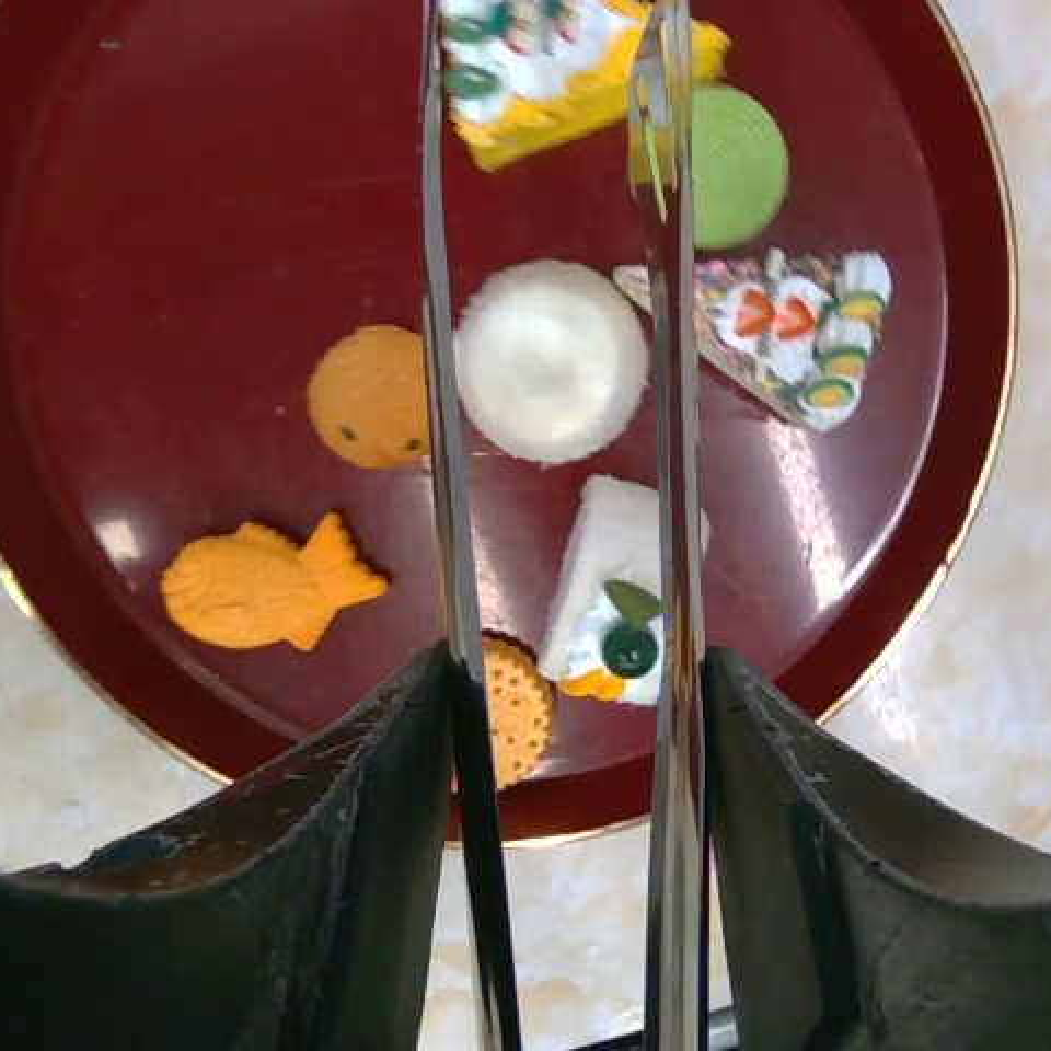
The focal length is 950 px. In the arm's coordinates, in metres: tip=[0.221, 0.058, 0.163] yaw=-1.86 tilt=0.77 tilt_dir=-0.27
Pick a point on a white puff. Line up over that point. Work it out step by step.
White puff: at (548, 338)
Spot straight below the gripper: (592, 573)
Error right in the picture ≈ -0.012 m
Error up in the picture ≈ 0.062 m
Picture right, in the arm's axes = (cos(yaw), sin(yaw)) = (cos(-1.86), sin(-1.86)) = (-0.285, -0.958)
Picture up, in the arm's axes = (-sin(yaw), cos(yaw)) = (0.958, -0.285)
Move = error right × picture right + error up × picture up = -0.012 × (-0.285, -0.958) + 0.062 × (0.958, -0.285) = (0.063, -0.006) m
New position = tip + move = (0.221, 0.058) + (0.063, -0.006) = (0.284, 0.052) m
Distance to move = √(0.063² + (-0.006)²) = 0.063 m
Lined up before moving (within 0.02 m)? 0.063 ≥ 0.02, so no
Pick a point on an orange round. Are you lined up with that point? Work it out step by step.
Orange round: at (368, 399)
Spot straight below the gripper: (592, 573)
Error right in the picture ≈ -0.067 m
Error up in the picture ≈ 0.046 m
Picture right, in the arm's axes = (cos(yaw), sin(yaw)) = (cos(-1.86), sin(-1.86)) = (-0.285, -0.958)
Picture up, in the arm's axes = (-sin(yaw), cos(yaw)) = (0.958, -0.285)
Move = error right × picture right + error up × picture up = -0.067 × (-0.285, -0.958) + 0.046 × (0.958, -0.285) = (0.063, 0.051) m
New position = tip + move = (0.221, 0.058) + (0.063, 0.051) = (0.284, 0.109) m
Distance to move = √(0.063² + 0.051²) = 0.081 m
Lined up (within 0.02 m)? 0.081 ≥ 0.02, so no
